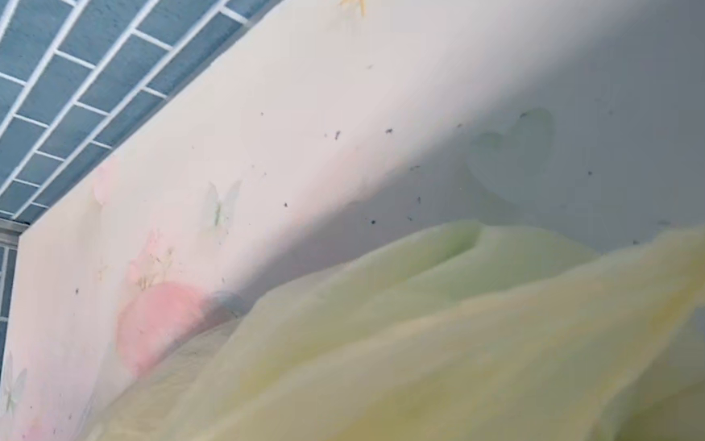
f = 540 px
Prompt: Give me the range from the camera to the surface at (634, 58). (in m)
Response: 0.210 meters

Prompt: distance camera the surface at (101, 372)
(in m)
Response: 0.436 meters

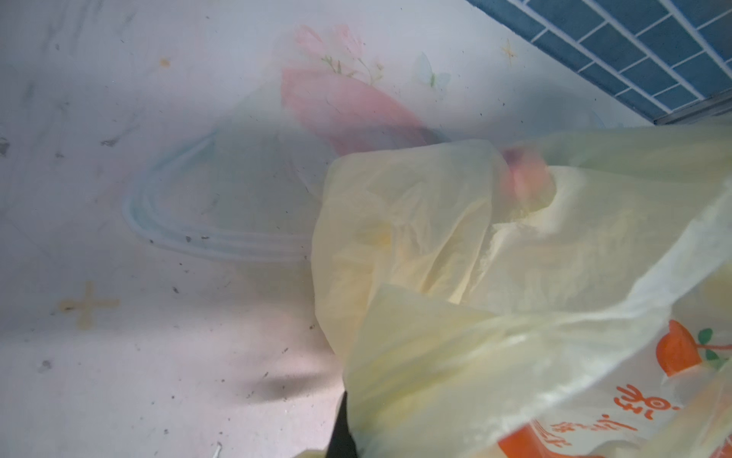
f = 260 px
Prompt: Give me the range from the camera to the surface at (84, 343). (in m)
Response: 0.135 meters

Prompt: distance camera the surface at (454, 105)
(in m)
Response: 0.275 meters

